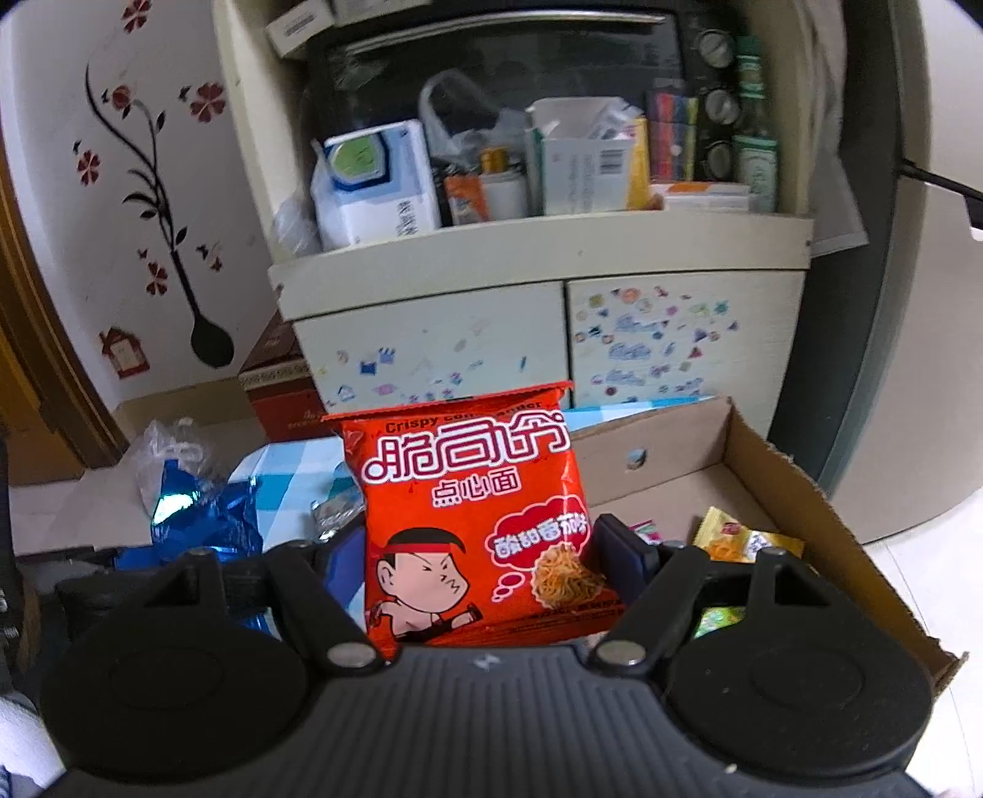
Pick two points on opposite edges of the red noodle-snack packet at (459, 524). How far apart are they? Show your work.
True size ≈ 6.2 cm
Edge pixels: (366, 543), (585, 500)
Size in the image = √((585 − 366)² + (543 − 500)²) = 223 px
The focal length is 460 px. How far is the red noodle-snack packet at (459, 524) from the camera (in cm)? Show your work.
Depth = focal length × true size / size in the image = 460 × 6.2 / 223 = 12.8 cm
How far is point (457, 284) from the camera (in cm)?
39.5
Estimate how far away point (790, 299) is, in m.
0.39
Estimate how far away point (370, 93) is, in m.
0.36
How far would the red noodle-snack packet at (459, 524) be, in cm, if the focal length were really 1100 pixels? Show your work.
Depth = focal length × true size / size in the image = 1100 × 6.2 / 223 = 30.6 cm
